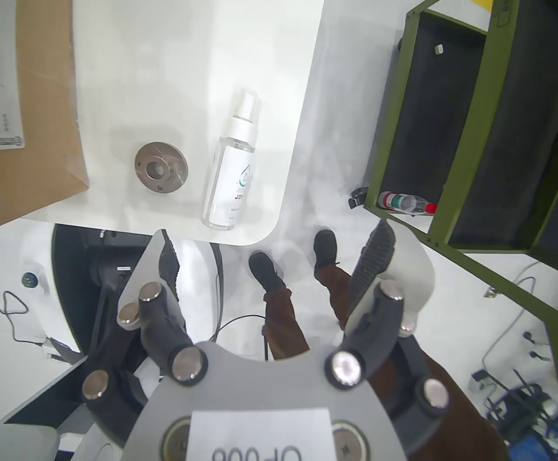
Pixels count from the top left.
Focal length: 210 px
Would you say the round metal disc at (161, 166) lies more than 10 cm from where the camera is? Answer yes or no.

yes

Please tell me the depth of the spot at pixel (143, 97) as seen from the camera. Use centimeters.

21 cm

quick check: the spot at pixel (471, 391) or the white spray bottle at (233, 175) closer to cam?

the white spray bottle at (233, 175)

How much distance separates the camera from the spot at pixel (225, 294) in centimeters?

102 cm

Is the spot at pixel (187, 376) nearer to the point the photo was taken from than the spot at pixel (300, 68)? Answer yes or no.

yes

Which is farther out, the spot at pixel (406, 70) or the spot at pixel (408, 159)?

the spot at pixel (408, 159)

